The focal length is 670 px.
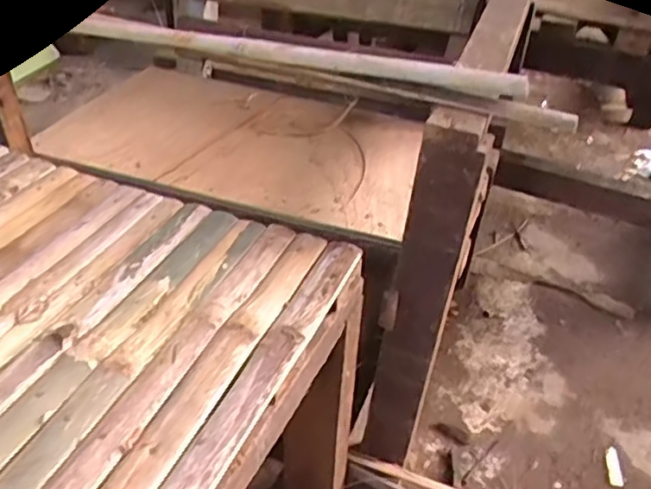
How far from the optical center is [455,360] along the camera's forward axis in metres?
1.078

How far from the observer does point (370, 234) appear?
2.292 feet

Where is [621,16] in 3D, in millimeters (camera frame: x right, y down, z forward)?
(526, -405, 1185)

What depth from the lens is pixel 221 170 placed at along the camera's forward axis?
31.29 inches

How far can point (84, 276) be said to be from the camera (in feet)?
1.814

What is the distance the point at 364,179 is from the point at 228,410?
0.421 meters

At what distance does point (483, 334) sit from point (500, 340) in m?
0.029

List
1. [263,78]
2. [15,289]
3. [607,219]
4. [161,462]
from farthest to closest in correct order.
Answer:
[607,219]
[263,78]
[15,289]
[161,462]

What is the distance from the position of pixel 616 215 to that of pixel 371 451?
727 mm

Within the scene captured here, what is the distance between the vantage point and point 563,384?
1.056 m

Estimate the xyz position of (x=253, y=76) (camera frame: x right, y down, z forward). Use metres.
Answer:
(-0.112, -0.262, 1.038)

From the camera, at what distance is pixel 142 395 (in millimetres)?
454

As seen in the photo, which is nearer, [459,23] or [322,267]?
[322,267]

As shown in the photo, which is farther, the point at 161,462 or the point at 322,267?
the point at 322,267

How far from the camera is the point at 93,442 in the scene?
0.422 metres

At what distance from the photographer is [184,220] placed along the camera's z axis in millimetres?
615

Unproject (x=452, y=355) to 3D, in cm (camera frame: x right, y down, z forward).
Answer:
(20.8, 18.1, 108.8)

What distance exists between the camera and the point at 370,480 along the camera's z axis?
0.858 meters

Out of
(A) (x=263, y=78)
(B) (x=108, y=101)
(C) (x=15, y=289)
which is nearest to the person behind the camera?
(C) (x=15, y=289)

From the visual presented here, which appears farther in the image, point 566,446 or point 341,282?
point 566,446

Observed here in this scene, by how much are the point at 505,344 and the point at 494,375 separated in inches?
3.22

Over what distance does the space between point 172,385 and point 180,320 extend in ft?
0.201

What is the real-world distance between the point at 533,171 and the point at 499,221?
119mm
